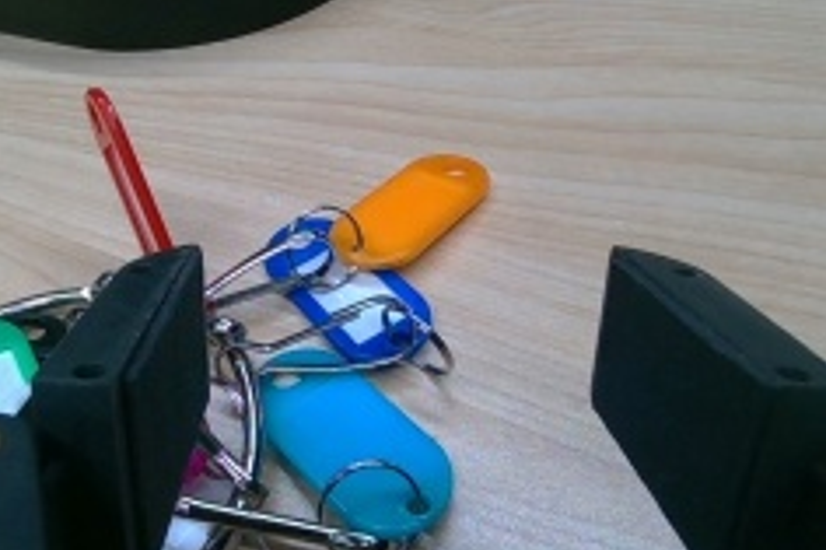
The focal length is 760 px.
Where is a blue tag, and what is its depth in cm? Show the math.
Pixel: (351, 443)
Opposite edges: (310, 489), (394, 405)
Span in pixels = sqrt((394 - 310)^2 + (489 - 405)^2) = 119 px
Actual span: about 2.2 cm
Distance from the camera = focal length * actual span / span in pixels = 760 * 2.2 / 119 = 14.1 cm
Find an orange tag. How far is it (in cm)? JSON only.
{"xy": [407, 215], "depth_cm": 17.6}
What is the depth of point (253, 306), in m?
0.166
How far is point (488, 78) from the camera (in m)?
0.221
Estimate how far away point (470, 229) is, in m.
0.179
